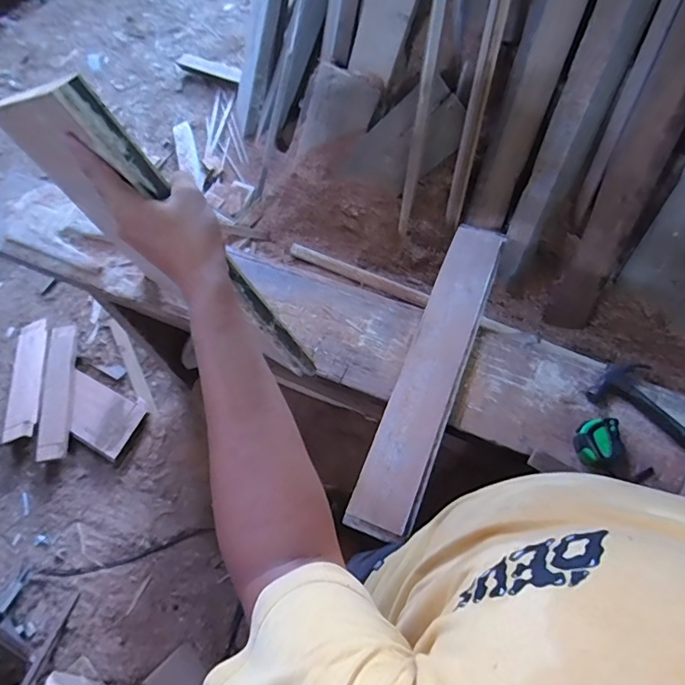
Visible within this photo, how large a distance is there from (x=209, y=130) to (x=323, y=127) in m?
0.764

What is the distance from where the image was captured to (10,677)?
1254mm

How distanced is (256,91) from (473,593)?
1945 mm

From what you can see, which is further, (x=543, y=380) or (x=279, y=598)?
(x=543, y=380)

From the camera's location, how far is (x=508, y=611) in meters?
0.203

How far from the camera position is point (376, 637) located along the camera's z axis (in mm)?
248

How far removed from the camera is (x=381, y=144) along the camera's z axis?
4.655ft

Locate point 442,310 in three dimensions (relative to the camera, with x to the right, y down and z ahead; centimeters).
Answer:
(18.1, -5.8, 89.0)

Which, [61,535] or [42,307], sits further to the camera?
[42,307]

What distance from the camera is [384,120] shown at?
141.2 cm

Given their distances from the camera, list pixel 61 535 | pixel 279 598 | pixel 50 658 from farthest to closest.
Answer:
pixel 61 535 > pixel 50 658 > pixel 279 598

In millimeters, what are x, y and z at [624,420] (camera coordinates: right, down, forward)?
(455, 126, 793)

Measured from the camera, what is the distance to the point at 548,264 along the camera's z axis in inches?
52.80

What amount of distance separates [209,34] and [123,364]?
172.2 cm

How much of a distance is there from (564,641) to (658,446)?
2.378 feet

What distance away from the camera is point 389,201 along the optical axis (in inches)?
56.81

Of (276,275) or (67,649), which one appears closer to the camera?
(276,275)

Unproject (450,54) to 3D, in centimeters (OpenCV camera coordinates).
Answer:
(28.0, -74.8, 127.7)

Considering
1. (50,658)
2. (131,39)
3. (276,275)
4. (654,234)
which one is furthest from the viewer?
(131,39)

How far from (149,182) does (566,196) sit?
1.117 metres

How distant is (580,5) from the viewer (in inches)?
41.47

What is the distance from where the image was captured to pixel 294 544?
36.1 centimetres

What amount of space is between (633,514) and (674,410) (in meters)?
0.607
